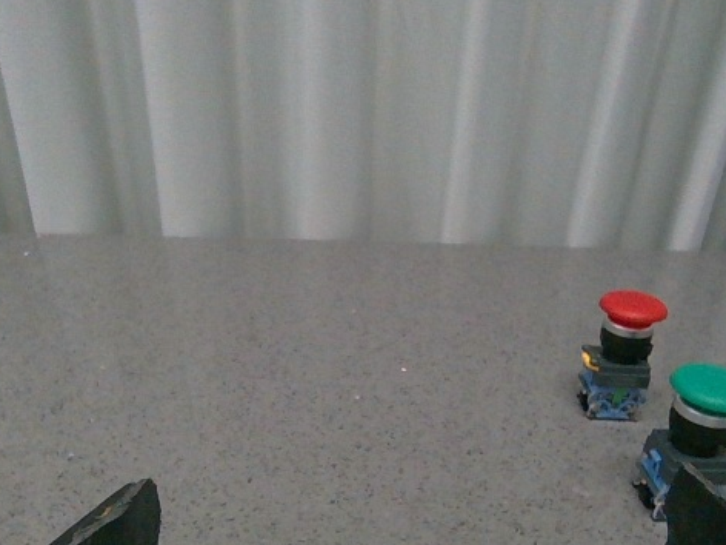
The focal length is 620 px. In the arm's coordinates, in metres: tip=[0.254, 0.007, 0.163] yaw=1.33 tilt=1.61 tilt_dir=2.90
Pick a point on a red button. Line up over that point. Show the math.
Red button: pixel (622, 354)
Where the gripper would land: below the image
Error right in the image ~ 0.159 m
Error up in the image ~ 0.245 m
Image right, in the arm's axes = (cos(yaw), sin(yaw)) = (cos(1.33), sin(1.33)) = (0.238, 0.971)
Image up, in the arm's axes = (-sin(yaw), cos(yaw)) = (-0.971, 0.238)
Move = error right * image right + error up * image up = 0.159 * (0.238, 0.971) + 0.245 * (-0.971, 0.238) = (-0.200, 0.213) m
Goal = tip + move = (0.254, 0.007) + (-0.200, 0.213) = (0.054, 0.220) m
Length of the move = sqrt((-0.200)**2 + 0.213**2) = 0.292 m
Lined up to begin with (within 0.02 m)? 0.292 >= 0.02, so no
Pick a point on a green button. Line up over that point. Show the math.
Green button: pixel (703, 430)
Where the gripper would land: below the image
Error right in the image ~ 0.157 m
Error up in the image ~ 0.153 m
Image right, in the arm's axes = (cos(yaw), sin(yaw)) = (cos(1.33), sin(1.33)) = (0.238, 0.971)
Image up, in the arm's axes = (-sin(yaw), cos(yaw)) = (-0.971, 0.238)
Move = error right * image right + error up * image up = 0.157 * (0.238, 0.971) + 0.153 * (-0.971, 0.238) = (-0.111, 0.189) m
Goal = tip + move = (0.254, 0.007) + (-0.111, 0.189) = (0.143, 0.196) m
Length of the move = sqrt((-0.111)**2 + 0.189**2) = 0.219 m
Lined up to begin with (within 0.02 m)? 0.219 >= 0.02, so no
